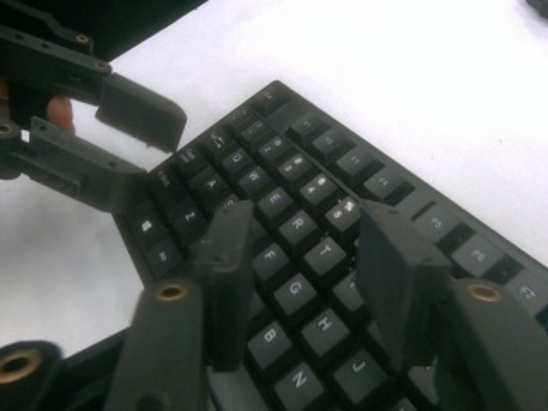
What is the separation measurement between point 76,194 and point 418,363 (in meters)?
0.128

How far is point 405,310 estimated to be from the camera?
73mm

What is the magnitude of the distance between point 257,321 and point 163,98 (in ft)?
0.374

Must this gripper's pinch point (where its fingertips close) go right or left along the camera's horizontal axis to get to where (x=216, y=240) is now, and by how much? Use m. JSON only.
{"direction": "left", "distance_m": 0.021}

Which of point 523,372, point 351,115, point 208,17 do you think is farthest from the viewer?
point 208,17

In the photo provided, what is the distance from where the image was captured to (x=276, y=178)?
0.188 metres

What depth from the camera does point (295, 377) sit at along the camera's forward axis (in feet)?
0.427

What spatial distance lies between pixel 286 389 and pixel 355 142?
114 mm

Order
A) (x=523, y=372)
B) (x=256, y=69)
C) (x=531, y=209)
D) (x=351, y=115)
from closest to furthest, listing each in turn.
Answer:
(x=523, y=372) → (x=531, y=209) → (x=351, y=115) → (x=256, y=69)

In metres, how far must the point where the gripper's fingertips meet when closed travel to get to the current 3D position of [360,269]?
0.021

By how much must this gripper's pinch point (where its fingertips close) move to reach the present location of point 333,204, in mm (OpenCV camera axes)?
(18, -7, 56)

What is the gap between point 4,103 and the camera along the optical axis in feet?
0.597

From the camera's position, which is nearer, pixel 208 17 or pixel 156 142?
pixel 156 142

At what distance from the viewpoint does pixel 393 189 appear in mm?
159

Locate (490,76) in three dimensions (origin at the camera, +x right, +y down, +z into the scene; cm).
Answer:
(12.4, -7.4, 21.1)

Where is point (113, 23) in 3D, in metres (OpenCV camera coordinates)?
(-0.165, -0.188, 0.381)

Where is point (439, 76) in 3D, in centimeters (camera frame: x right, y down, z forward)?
(9.9, -7.8, 22.3)

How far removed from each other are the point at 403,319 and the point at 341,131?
13.1 cm

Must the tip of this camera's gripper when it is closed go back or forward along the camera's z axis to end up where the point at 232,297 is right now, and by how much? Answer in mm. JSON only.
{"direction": "back", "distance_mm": 42}

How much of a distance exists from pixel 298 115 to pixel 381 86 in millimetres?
62

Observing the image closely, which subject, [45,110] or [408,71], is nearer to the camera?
[45,110]

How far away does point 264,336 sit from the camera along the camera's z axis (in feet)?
0.464

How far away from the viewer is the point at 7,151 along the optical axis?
0.125 metres

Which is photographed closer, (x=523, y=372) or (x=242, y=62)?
(x=523, y=372)

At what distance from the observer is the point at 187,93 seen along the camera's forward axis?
11.22 inches

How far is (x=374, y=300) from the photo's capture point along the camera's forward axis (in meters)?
0.091
